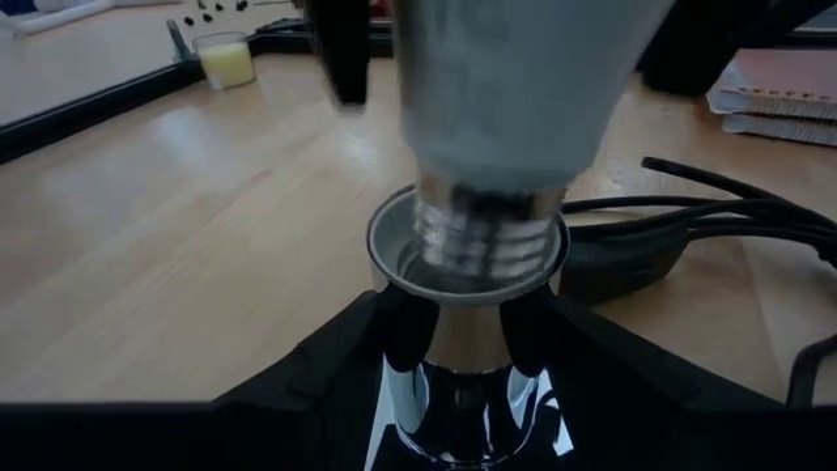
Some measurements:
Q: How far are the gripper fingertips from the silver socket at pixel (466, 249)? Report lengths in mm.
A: ~39 millimetres.
